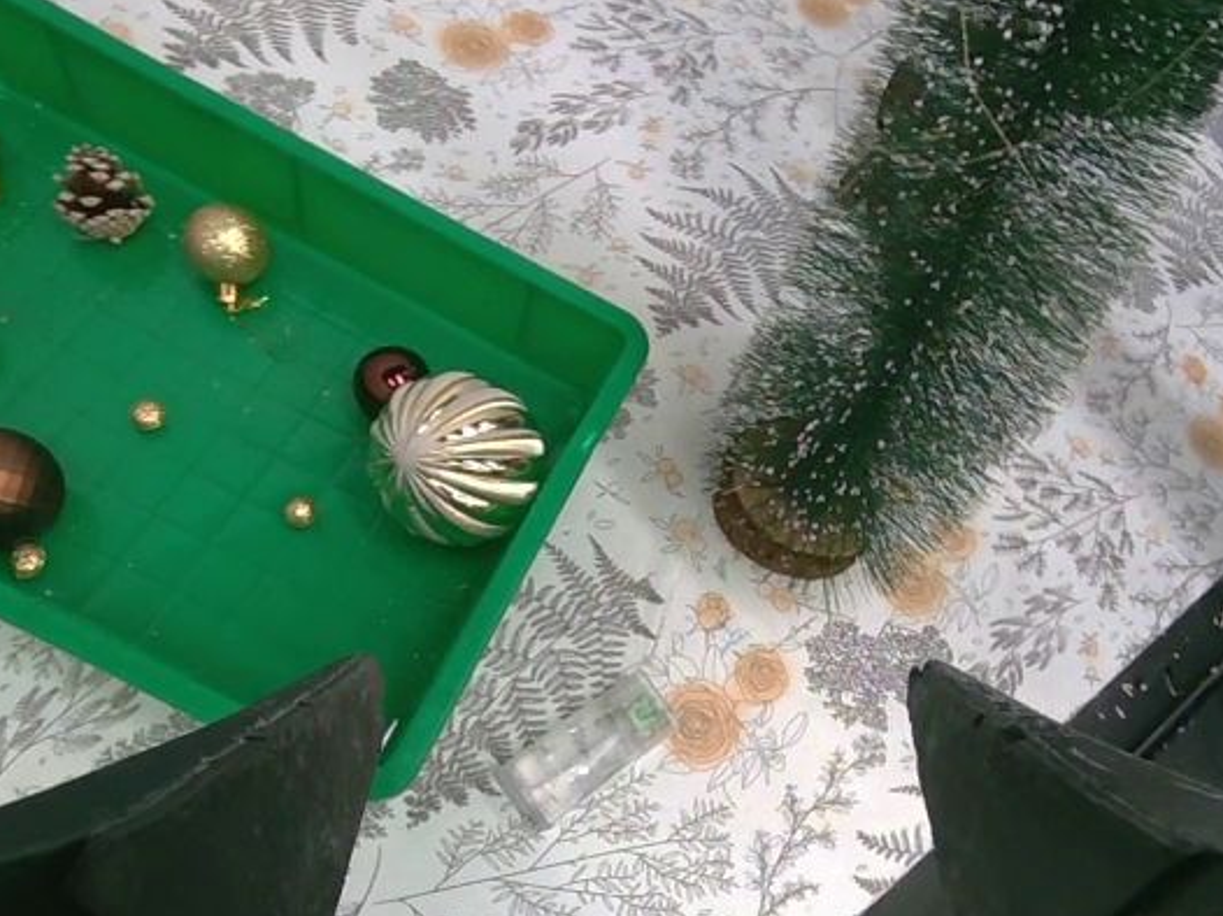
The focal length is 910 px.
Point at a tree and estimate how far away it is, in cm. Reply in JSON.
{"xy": [1012, 161], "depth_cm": 27.2}
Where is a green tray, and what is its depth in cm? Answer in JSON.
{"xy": [180, 587], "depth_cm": 38.8}
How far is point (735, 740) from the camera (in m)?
0.431
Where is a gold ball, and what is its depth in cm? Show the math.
Position in the image: (226, 247)
Endpoints: (226, 205), (226, 282)
Span in the image = 282 - 205 = 77 px
Physical span ~ 3.5 cm
Depth = focal length * physical span / span in the image = 910 * 3.5 / 77 = 41.4 cm
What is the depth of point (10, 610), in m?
0.315
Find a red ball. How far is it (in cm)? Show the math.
Position in the image: (387, 366)
Endpoints: (356, 396), (413, 351)
Span in the image = sqrt((413 - 356)**2 + (396 - 351)**2) = 73 px
Physical span ~ 3.3 cm
Depth = focal length * physical span / span in the image = 910 * 3.3 / 73 = 41.1 cm
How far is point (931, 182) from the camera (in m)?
0.287
